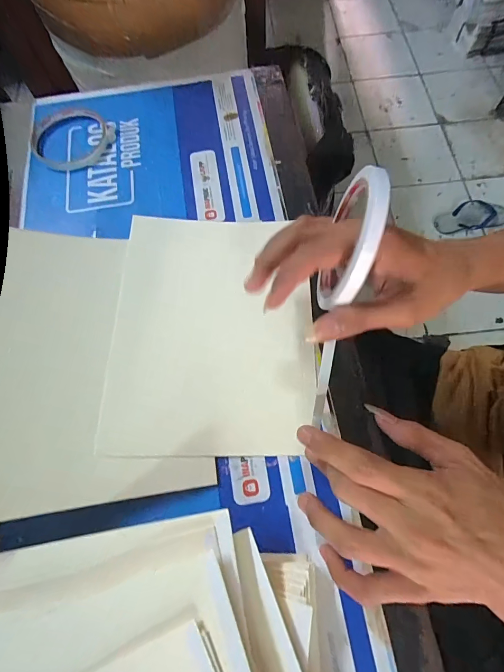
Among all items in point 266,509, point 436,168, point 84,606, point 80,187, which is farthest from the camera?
point 436,168

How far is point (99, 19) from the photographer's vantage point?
1.266ft

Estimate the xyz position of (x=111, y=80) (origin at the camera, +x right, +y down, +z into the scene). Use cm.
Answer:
(-19.3, -35.2, 46.0)

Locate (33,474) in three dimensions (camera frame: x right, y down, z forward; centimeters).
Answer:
(-16.0, 10.1, 24.4)

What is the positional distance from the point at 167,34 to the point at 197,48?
0.131 feet

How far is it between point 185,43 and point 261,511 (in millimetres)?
534

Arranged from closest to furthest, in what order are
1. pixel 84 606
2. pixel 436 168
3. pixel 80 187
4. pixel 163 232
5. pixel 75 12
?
pixel 84 606
pixel 163 232
pixel 80 187
pixel 75 12
pixel 436 168

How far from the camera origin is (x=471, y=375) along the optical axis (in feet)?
1.346

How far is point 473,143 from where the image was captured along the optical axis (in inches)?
53.27

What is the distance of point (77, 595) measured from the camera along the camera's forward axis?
0.642 feet

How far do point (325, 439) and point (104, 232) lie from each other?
278mm

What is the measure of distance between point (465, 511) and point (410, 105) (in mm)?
1711

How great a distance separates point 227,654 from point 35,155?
0.451 metres

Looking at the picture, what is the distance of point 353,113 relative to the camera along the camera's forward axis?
1.376 m

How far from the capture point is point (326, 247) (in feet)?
0.690

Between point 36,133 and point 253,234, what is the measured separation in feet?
0.898

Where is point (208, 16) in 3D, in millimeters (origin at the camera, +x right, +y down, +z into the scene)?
(-53, -387, 403)

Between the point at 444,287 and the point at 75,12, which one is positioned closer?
the point at 444,287

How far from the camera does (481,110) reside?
56.08 inches

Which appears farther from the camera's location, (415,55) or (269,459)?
(415,55)

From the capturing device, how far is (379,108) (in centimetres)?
140.9

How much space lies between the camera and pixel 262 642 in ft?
0.602

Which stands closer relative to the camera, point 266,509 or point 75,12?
point 266,509
